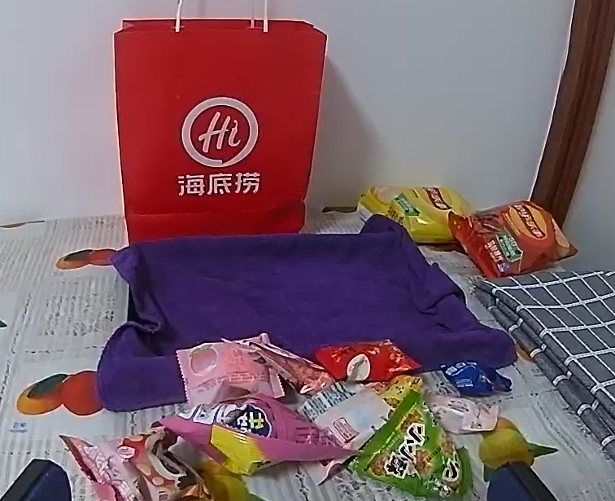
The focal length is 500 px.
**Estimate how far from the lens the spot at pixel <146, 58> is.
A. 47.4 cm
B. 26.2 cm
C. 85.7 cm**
A

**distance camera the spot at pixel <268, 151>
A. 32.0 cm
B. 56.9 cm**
B

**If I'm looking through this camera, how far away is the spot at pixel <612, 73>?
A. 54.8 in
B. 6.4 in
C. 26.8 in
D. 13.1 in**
C

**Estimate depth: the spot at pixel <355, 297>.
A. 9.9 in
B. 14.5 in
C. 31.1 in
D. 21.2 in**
D

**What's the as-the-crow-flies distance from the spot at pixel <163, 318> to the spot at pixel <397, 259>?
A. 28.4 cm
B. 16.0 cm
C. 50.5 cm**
A

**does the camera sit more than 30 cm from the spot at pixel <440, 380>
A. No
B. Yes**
B

